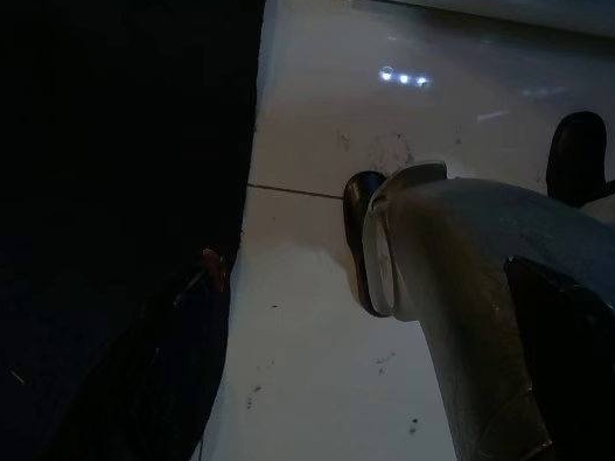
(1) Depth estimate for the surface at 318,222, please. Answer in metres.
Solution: About 0.591 m.
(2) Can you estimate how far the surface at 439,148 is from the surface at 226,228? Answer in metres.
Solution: About 0.278 m.
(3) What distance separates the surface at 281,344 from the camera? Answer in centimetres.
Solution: About 60.8 cm.
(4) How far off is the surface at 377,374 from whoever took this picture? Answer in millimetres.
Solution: About 626 mm.
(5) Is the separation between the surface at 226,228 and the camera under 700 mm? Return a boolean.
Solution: True
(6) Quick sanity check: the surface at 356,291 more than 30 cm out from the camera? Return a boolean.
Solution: True
